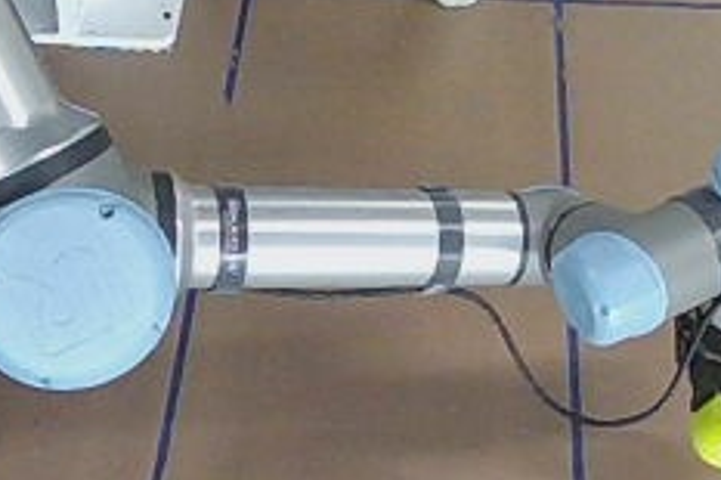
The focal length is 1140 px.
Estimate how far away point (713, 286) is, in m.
0.782
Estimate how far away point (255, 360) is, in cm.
116.0
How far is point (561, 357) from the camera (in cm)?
116.3
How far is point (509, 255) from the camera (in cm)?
86.5
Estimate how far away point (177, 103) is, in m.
1.360
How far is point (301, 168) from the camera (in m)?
1.301
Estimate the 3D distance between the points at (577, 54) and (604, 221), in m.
0.649
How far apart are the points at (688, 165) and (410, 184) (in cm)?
32.1
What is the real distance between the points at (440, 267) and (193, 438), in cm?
37.6
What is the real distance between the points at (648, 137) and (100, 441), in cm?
70.7
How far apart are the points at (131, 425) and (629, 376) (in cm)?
49.8
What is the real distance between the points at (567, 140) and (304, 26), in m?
0.365
